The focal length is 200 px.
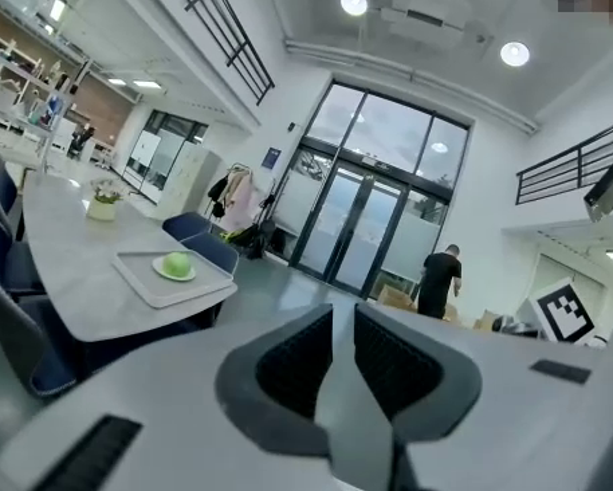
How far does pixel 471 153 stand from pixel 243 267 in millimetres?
4871

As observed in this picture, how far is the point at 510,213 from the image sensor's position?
2.82 metres

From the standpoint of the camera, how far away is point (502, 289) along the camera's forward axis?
9.710ft

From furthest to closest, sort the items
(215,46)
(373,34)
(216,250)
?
(373,34)
(215,46)
(216,250)

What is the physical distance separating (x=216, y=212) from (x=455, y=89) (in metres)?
5.55

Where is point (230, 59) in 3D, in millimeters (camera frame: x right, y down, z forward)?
(-1562, -3257, 2718)

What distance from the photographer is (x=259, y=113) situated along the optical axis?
3.94 m

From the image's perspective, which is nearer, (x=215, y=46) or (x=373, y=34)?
(x=215, y=46)

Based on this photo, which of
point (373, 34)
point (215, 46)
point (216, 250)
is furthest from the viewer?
point (373, 34)

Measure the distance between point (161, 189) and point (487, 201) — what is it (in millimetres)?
7585

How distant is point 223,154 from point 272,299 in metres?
3.60

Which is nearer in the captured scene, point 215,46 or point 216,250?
point 216,250

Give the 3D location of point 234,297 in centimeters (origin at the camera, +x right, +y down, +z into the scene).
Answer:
(-82.0, 59.2, 230.8)

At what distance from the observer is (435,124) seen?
343.0 cm

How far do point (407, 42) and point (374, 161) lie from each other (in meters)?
2.82

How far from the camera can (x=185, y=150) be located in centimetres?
407.1

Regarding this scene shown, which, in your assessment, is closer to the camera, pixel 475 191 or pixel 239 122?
pixel 475 191

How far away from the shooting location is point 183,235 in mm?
1318

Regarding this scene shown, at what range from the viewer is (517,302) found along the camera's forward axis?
286.7 centimetres

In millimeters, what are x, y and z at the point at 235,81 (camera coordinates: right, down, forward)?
(-1413, -2864, 2900)

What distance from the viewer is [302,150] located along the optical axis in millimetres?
4190

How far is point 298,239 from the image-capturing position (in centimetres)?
423.3

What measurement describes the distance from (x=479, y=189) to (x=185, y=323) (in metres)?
4.71
